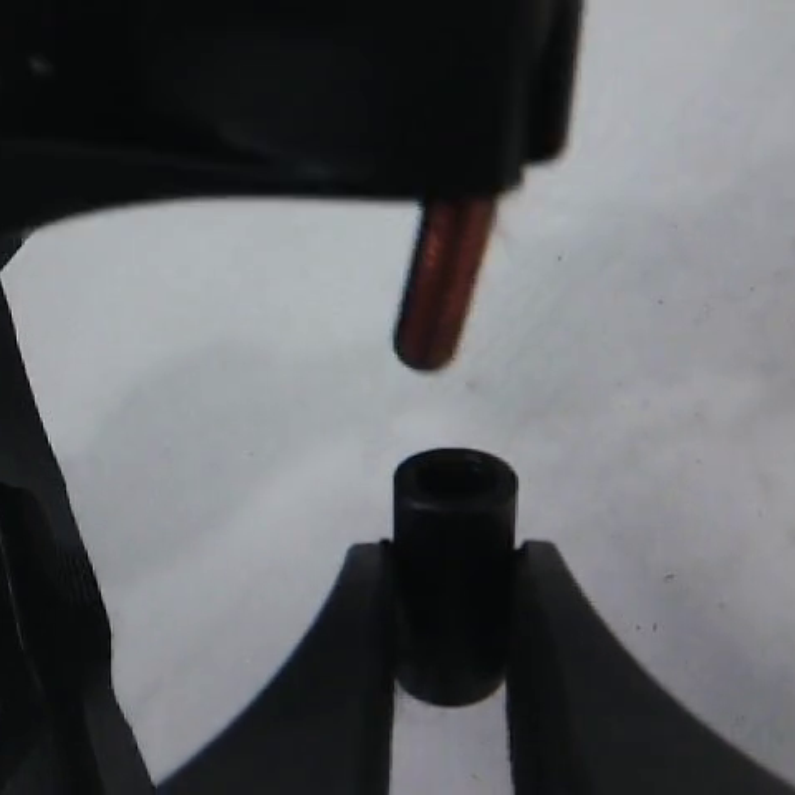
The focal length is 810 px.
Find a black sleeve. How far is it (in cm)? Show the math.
Location: (456, 578)
Endpoints: (449, 706), (456, 449)
Apparent size = √((456 - 449)² + (706 - 449)²) = 257 px
Physical size ≈ 3.6 cm
Depth = focal length × physical size / apparent size = 810 × 3.6 / 257 = 11.3 cm
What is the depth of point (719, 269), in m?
0.290
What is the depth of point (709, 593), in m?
0.248
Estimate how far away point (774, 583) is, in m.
0.240
